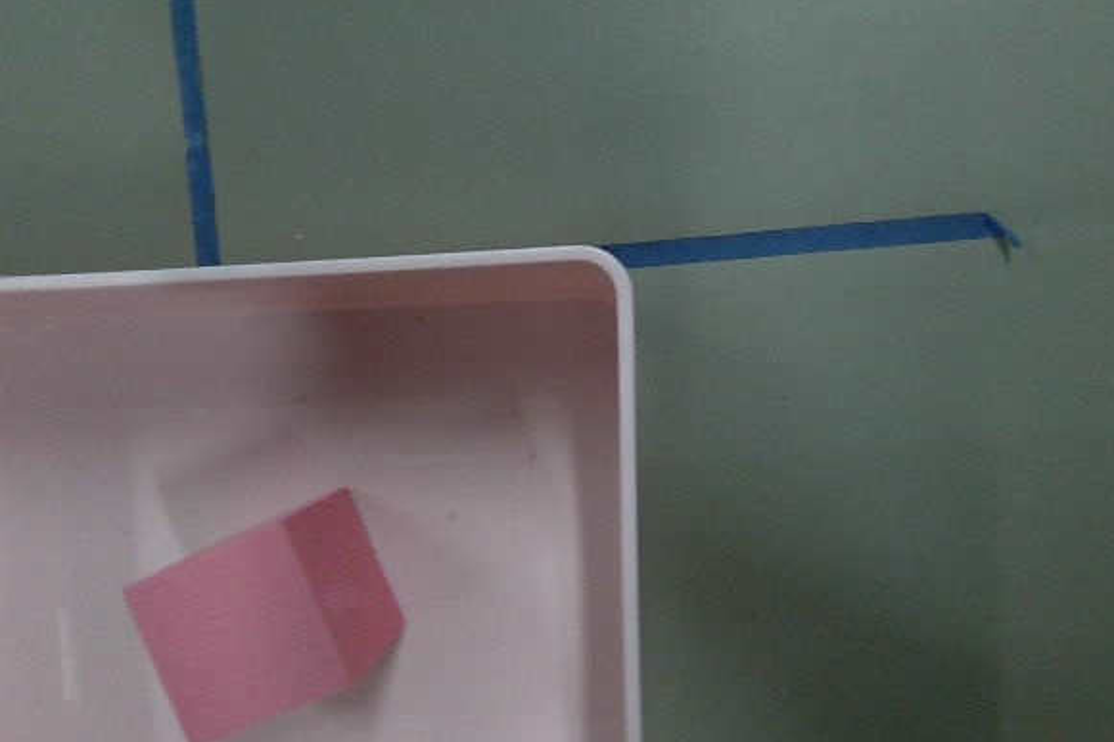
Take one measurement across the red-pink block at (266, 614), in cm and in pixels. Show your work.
Real size ~ 6.1 cm
Edges: (234, 537), (305, 703)
Size in the image = sqrt((305 - 234)**2 + (703 - 537)**2) = 181 px
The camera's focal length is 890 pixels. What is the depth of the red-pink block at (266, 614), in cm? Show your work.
Depth = focal length * real size / size in the image = 890 * 6.1 / 181 = 30.0 cm
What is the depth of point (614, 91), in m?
0.345
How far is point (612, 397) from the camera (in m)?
0.349
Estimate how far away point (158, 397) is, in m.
0.364
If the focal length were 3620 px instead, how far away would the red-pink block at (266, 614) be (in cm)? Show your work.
Depth = focal length * real size / size in the image = 3620 * 6.1 / 181 = 122.0 cm
